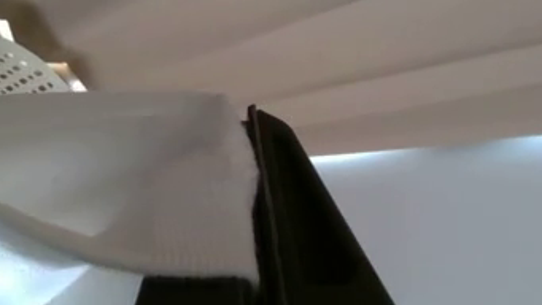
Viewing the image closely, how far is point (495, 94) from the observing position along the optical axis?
98.1 cm

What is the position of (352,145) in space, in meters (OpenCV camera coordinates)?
(0.189, -0.016, 1.271)

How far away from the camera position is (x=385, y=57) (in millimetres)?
977

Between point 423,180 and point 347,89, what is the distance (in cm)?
25.4

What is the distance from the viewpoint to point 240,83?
1200mm

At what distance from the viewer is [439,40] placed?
895 millimetres

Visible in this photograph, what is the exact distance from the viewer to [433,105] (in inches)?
41.98

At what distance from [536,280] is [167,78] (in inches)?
34.23

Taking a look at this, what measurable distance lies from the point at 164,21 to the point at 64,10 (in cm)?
25.4

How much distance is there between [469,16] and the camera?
2.717ft

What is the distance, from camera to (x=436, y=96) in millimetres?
1036

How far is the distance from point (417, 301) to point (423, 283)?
0.035 metres

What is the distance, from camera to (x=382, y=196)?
1189 mm

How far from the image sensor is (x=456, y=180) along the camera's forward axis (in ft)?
3.626

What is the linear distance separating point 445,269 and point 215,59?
62.8cm

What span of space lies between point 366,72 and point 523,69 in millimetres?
261

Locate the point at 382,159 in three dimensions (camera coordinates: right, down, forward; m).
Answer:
(0.252, 0.017, 1.238)

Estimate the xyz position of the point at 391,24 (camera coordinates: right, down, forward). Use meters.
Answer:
(0.198, -0.212, 0.893)
